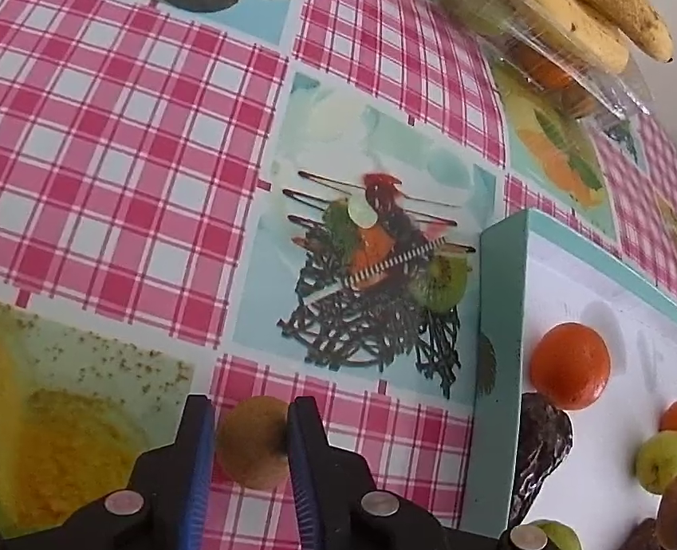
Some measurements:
| more distant: point x=567, y=107 or point x=513, y=510 | Point x=567, y=107 |
| Euclidean distance point x=7, y=79 to point x=567, y=107 | 13.3 inches |
| point x=137, y=415 camera depth | 5.0 inches |
| point x=137, y=415 to point x=604, y=76 straight line | 12.7 inches |
| estimated 3D distance, point x=513, y=510 to point x=99, y=479 | 5.7 inches |
| camera range to point x=7, y=79 | 5.1 inches |
| point x=604, y=76 distance to camera | 10.6 inches |
